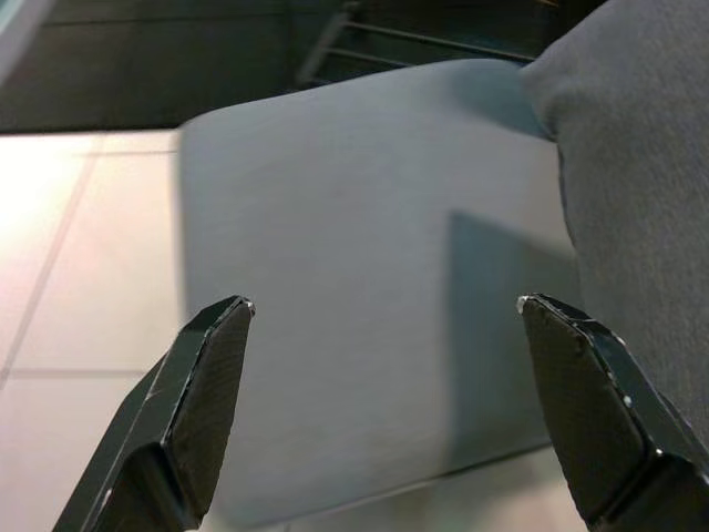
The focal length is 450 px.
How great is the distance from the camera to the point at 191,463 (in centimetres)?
6.9

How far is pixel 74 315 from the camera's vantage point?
884 millimetres

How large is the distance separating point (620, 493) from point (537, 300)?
0.04 metres

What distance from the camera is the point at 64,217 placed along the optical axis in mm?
991

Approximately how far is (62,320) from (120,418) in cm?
97.7

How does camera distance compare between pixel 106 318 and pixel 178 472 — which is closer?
pixel 178 472

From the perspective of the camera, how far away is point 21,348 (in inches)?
33.68

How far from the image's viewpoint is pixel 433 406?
0.44 meters

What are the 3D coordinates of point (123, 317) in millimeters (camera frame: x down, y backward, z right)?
(101, -879, -462)

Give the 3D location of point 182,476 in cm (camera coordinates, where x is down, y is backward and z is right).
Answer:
(3.1, -6.7, -2.7)

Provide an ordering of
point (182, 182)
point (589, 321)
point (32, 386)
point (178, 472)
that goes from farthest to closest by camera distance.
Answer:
point (32, 386)
point (182, 182)
point (589, 321)
point (178, 472)

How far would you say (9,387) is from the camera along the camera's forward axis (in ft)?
2.71

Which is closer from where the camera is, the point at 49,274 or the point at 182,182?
the point at 182,182

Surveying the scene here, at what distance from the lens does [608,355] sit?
8.0 centimetres

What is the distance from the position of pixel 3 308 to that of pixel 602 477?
1108 mm

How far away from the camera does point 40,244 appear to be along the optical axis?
959mm

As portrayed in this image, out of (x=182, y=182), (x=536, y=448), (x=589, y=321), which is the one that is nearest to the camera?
(x=589, y=321)

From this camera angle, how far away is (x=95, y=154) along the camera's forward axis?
1.08 metres

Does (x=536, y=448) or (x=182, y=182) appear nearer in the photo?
(x=536, y=448)

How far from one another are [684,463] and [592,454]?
0.69 inches

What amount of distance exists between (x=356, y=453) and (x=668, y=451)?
1.305 feet

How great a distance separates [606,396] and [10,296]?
1114mm

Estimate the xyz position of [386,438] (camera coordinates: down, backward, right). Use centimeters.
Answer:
(16.4, -43.0, 2.4)
